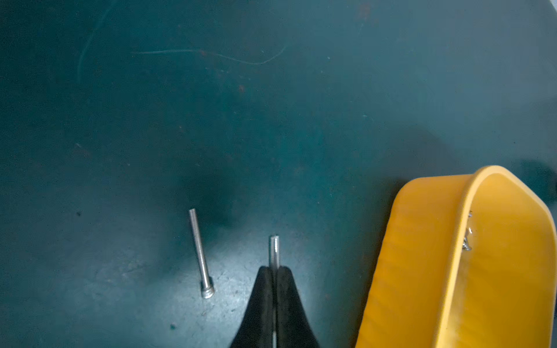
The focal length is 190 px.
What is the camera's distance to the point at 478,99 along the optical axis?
25.0 centimetres

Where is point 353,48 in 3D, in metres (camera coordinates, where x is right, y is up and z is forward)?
(0.071, 0.104, 0.179)

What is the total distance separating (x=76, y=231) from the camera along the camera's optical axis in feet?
0.35

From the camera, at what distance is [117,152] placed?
11.4 centimetres

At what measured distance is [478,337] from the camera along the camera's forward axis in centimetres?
20.2

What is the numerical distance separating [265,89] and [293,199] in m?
0.08

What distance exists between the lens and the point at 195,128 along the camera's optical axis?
0.13m

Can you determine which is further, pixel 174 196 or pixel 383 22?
pixel 383 22

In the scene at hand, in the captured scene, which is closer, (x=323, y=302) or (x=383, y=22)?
(x=323, y=302)

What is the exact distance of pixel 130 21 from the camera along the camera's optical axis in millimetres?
118

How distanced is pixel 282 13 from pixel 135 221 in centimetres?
17.5

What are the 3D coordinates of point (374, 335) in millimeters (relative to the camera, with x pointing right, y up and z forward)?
(79, -125, 156)

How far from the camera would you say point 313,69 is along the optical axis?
0.16m

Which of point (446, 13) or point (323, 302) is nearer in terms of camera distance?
point (323, 302)

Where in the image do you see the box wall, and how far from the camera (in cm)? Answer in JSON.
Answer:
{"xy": [422, 256], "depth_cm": 14.2}

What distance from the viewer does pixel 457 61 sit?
0.24 meters

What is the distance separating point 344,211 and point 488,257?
188mm

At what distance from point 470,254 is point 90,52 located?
38.5cm
